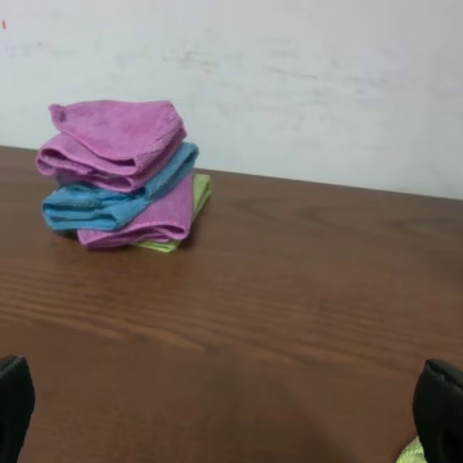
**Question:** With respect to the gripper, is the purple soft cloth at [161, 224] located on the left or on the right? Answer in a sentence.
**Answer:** The purple soft cloth at [161, 224] is positioned to the gripper's left.

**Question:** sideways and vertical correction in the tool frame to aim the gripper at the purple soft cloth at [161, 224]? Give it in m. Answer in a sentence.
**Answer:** The sideways and vertical offset from the gripper's axis to the purple soft cloth at [161, 224] is 0.057 metres left and 0.101 metres down.

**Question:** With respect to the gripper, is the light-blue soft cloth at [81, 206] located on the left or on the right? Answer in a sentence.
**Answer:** The light-blue soft cloth at [81, 206] is positioned to the gripper's left.

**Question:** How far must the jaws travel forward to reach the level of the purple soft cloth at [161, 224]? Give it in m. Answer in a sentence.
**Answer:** Along where the gripper points, the separation between its tips and the purple soft cloth at [161, 224] is 0.299 metres.

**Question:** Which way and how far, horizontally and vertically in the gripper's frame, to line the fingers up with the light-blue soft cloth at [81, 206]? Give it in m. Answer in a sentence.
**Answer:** The in-plane displacement from the gripper axis to the light-blue soft cloth at [81, 206] amounts to 0.134 metres left and 0.084 metres down.

